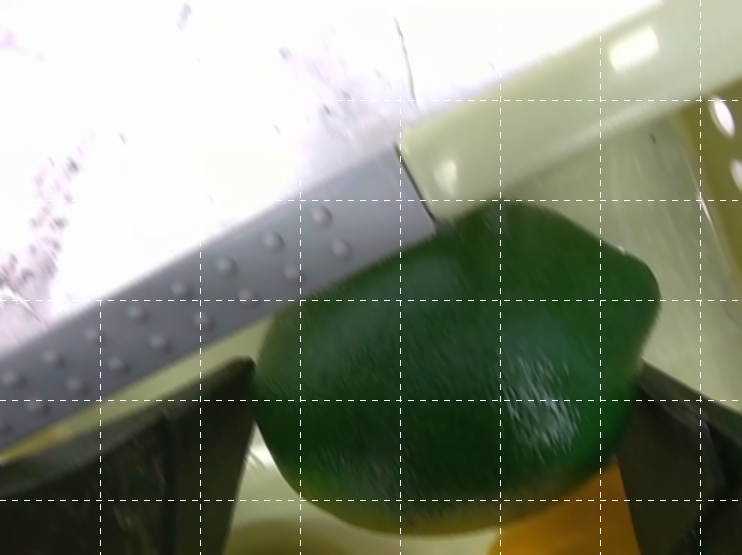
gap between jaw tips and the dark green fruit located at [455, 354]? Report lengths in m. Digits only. 0.050
